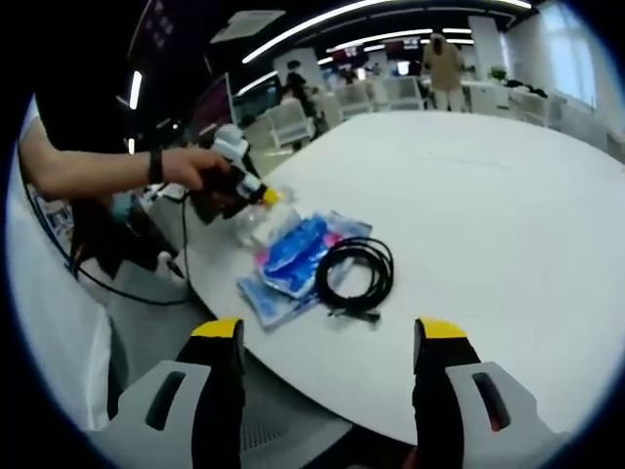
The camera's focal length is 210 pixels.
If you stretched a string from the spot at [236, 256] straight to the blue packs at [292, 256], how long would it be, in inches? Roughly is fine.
It comes to 7 inches.
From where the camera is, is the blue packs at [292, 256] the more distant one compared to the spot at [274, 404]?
yes
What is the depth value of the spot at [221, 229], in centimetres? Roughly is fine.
51 centimetres or so.
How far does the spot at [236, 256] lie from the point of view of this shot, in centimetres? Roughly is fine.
Its depth is about 40 centimetres.
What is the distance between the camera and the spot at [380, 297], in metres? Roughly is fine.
0.23 metres, roughly.
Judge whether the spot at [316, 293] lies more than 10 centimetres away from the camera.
yes
